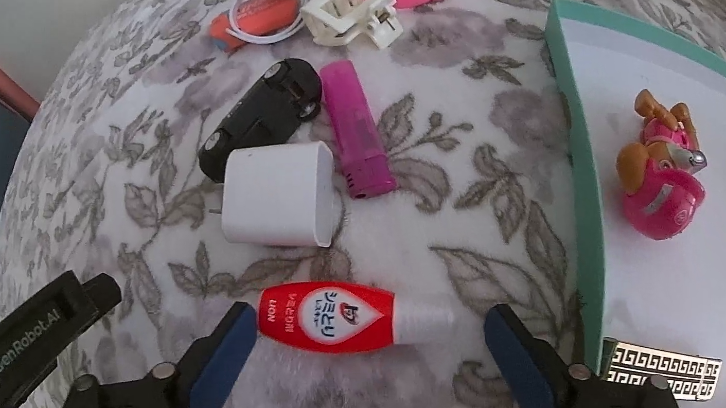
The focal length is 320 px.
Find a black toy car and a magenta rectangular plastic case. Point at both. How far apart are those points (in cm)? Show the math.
Black toy car: pixel (265, 114), depth: about 14.0 cm
Magenta rectangular plastic case: pixel (358, 132), depth: about 14.1 cm
Offset across the image: about 4.6 cm
Depth offset = 14.1 - 14.0 = 0.1 cm
Distance = sqrt(offset across the image^2 + depth offset^2) = sqrt(4.6^2 + 0.1^2) = 4.6 cm
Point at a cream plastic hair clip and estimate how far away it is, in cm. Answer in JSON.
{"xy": [350, 9], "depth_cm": 16.1}
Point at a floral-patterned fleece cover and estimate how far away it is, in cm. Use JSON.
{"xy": [466, 215], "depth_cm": 13.0}
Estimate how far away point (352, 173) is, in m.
0.135
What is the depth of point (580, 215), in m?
0.113
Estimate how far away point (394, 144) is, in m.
0.147
